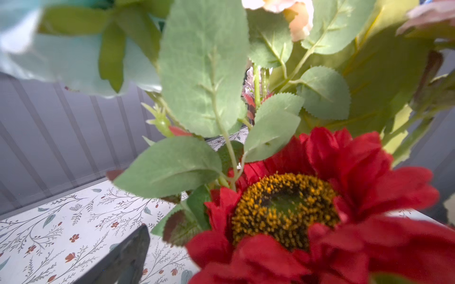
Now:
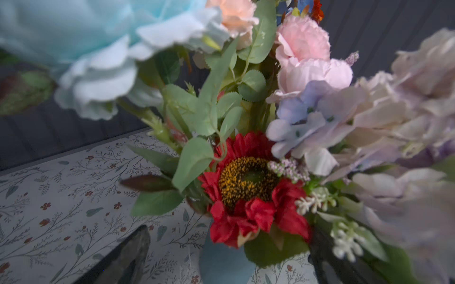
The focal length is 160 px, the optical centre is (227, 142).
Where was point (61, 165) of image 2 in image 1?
[94, 193]
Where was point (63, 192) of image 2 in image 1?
[92, 222]
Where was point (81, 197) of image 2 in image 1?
[107, 228]
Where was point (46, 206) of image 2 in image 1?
[75, 238]
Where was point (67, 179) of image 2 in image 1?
[97, 208]
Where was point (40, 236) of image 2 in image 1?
[63, 274]
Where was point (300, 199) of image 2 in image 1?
moved
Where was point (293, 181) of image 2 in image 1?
moved
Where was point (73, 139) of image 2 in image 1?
[108, 166]
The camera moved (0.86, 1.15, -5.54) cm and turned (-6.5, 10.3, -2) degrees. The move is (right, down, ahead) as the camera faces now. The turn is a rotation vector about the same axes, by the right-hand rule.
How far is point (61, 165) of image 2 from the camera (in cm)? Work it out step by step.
Same point in image 1: (94, 193)
Lens distortion: small
With the camera's turn undone = (94, 193) rotated by (6.5, -10.3, 2) degrees = (40, 175)
Shift in x = 40 - 61 = -21 px
Pixels from centre = 40 - 227 = -187 px
Depth = (focal length * move right - pixels from centre * move ahead) / shift = (160 * 0.86 - (-187) * (-5.54)) / (-21) = (137.6 - 1035.98) / (-21) = -898.38 / (-21) = 42.8 cm
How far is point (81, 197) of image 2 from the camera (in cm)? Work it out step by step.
Same point in image 1: (107, 228)
Lens distortion: small, but non-square pixels can throw off triangulation
Depth by eye ≈ 38.0 cm
